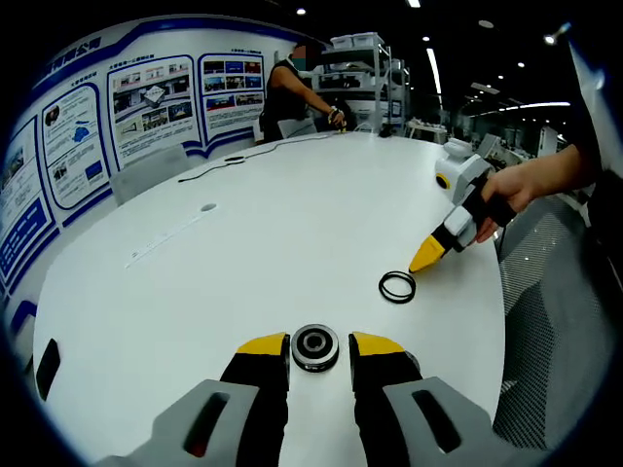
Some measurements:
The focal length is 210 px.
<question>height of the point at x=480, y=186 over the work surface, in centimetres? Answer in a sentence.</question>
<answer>It's 12.1 centimetres up.</answer>
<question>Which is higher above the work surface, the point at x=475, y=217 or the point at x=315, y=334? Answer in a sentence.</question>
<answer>It's the point at x=475, y=217.</answer>
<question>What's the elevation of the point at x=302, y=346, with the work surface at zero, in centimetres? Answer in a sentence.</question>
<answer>It's 1.9 centimetres up.</answer>
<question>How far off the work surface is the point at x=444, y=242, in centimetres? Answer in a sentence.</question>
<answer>Its height is 5.7 centimetres.</answer>
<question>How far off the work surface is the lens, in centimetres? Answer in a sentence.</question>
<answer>It's 18.7 centimetres up.</answer>
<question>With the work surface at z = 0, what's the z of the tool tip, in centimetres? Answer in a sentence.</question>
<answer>I'd estimate 7.2 centimetres.</answer>
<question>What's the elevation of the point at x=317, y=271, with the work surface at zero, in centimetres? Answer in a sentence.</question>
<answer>It's 0.0 centimetres up.</answer>
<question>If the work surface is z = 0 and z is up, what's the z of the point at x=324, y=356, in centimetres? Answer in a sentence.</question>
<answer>It's 1.8 centimetres up.</answer>
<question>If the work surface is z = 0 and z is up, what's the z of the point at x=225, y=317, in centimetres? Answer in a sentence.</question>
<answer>It's 0.0 centimetres up.</answer>
